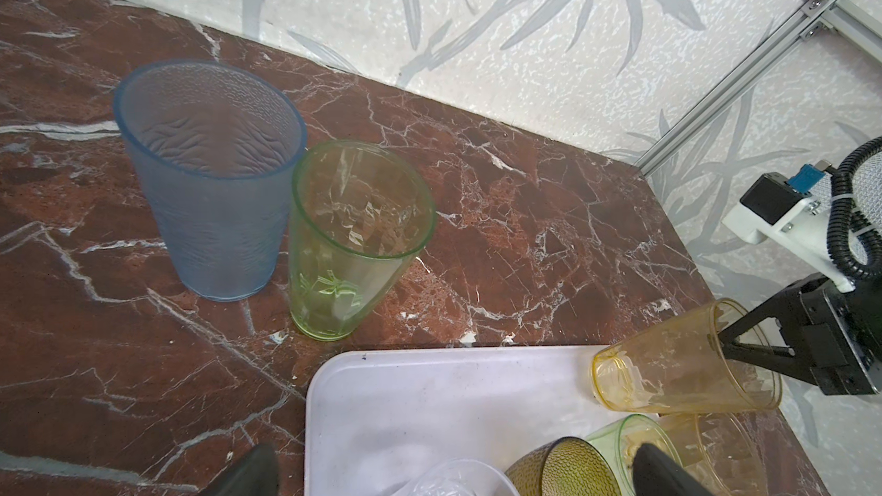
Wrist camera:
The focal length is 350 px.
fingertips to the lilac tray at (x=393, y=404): 20.8 cm
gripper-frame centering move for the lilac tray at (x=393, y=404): left: 5.2 cm, then down: 13.7 cm
